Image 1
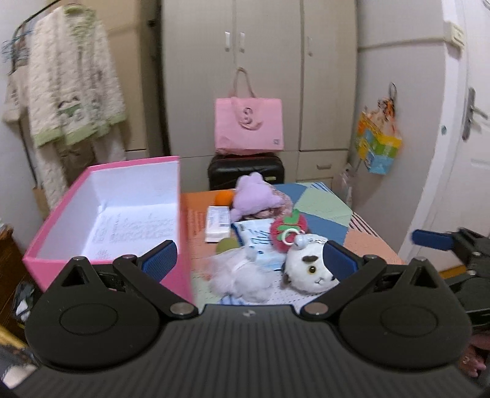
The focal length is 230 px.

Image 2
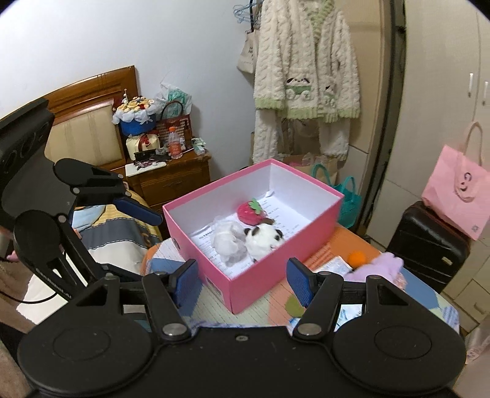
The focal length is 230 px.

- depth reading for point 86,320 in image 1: 4.4 centimetres
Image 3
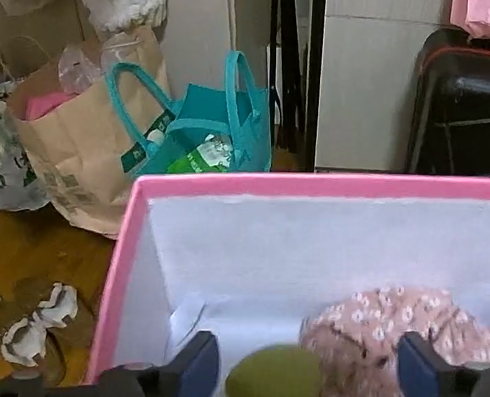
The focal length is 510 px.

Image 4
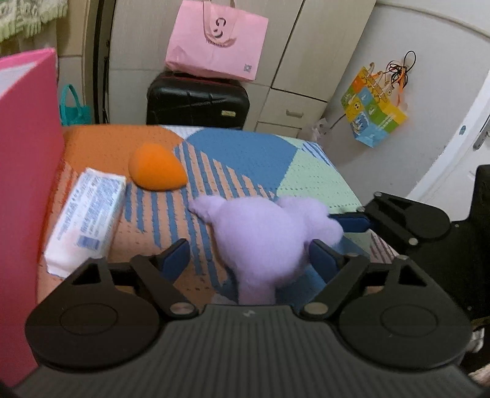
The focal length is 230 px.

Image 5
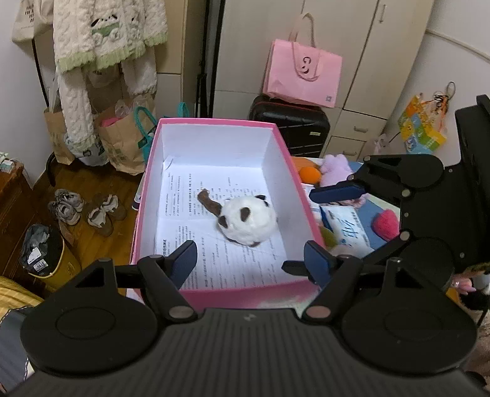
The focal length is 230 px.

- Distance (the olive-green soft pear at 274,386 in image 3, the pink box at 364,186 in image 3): 9.6 centimetres
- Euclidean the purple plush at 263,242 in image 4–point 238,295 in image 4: 4.5 centimetres
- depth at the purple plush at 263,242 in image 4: 14.3 centimetres
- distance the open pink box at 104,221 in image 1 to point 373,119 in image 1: 106.6 centimetres
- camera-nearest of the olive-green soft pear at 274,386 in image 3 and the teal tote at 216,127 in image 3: the olive-green soft pear
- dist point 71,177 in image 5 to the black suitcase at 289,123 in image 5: 130.2 centimetres
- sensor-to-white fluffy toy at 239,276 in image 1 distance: 25.9 centimetres
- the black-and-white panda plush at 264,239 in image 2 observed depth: 38.4 centimetres
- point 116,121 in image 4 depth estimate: 85.1 centimetres
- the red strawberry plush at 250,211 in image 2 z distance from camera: 49.5 centimetres
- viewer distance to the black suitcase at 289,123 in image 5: 93.7 centimetres
